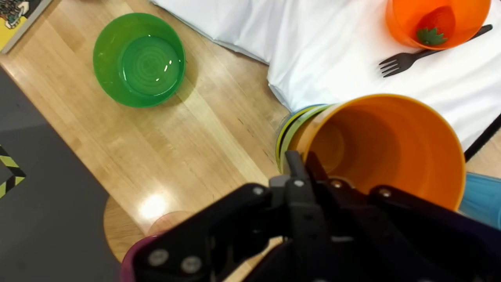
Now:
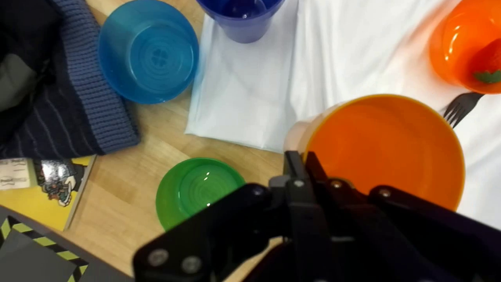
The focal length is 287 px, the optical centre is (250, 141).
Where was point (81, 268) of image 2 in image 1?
[19, 176]
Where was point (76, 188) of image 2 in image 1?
[26, 15]
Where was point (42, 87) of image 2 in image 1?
out of view
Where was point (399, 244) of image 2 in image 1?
on the gripper
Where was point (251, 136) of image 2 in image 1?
[207, 25]
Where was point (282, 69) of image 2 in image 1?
out of view
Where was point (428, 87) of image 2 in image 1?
[375, 37]
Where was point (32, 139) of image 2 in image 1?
out of view
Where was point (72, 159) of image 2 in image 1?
out of view
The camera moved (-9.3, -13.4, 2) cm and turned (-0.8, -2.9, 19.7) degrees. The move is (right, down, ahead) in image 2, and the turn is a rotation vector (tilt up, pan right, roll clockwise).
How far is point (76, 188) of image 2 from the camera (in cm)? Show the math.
In image 1: (26, 15)
Lens distortion: small
Corrected for the turn = (26, 15) rotated by (0.8, 2.9, -19.7) degrees = (19, 93)
Parallax in y = 93 - 188 = -95 px
Pixels from centre = 93 - 141 = -48 px
Depth = (focal length × move down - pixels from centre × move ahead) / parallax = (287 × (-13.4) - (-48) × 2) / (-95) = (-3845.8 - (-96)) / (-95) = -3749.8 / (-95) = 39.5 cm
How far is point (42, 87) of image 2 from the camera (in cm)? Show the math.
In image 1: out of view, so can't triangulate
Depth ≈ 35.6 cm
